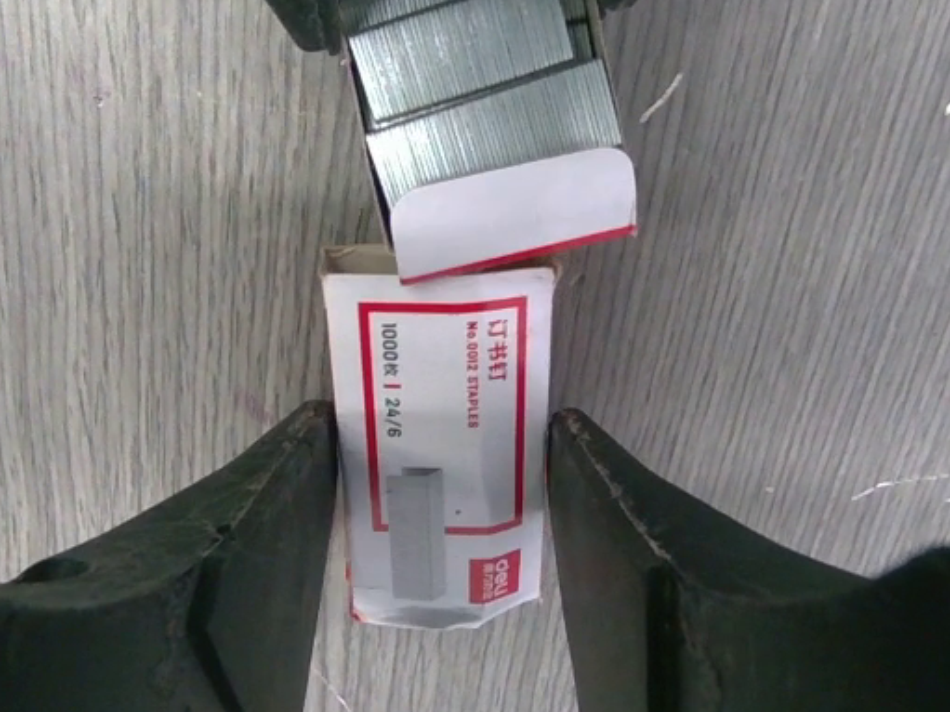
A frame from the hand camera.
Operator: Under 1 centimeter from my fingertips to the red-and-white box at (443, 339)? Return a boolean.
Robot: false
